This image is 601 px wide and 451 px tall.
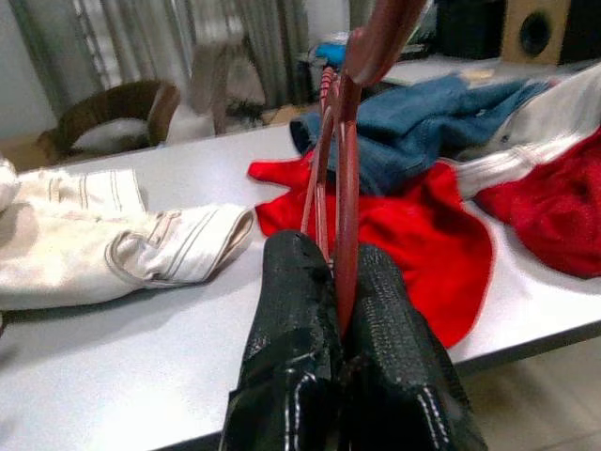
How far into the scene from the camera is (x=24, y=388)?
26.5cm

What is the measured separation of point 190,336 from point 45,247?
0.208 m

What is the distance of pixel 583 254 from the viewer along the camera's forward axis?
0.286 metres

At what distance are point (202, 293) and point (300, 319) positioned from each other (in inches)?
11.55

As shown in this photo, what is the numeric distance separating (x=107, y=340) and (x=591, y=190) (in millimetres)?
437

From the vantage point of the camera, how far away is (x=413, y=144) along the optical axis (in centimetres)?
38.7

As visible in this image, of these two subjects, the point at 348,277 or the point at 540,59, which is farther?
the point at 540,59

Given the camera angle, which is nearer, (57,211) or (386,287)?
(386,287)

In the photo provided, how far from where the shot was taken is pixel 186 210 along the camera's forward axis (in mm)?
367

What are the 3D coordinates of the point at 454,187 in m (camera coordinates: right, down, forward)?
(0.156, -0.036, 0.384)

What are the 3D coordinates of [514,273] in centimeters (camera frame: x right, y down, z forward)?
(17.1, 4.0, 30.2)

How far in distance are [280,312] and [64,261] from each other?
31.1cm

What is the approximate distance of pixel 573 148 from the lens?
0.380m

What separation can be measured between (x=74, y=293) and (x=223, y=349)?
0.132m

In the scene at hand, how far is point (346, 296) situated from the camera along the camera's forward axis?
6.8 centimetres

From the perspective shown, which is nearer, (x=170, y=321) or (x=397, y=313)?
(x=397, y=313)

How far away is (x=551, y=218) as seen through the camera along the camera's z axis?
32.5 centimetres

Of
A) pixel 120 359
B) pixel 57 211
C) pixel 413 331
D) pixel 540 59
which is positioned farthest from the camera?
pixel 540 59

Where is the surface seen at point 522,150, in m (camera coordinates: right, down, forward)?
(0.246, -0.080, 0.418)

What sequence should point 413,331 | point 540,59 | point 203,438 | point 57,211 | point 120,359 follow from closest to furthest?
1. point 413,331
2. point 203,438
3. point 120,359
4. point 57,211
5. point 540,59

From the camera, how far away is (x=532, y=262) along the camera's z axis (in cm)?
31.2

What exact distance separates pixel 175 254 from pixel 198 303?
4.7cm

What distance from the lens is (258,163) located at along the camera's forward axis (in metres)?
0.592
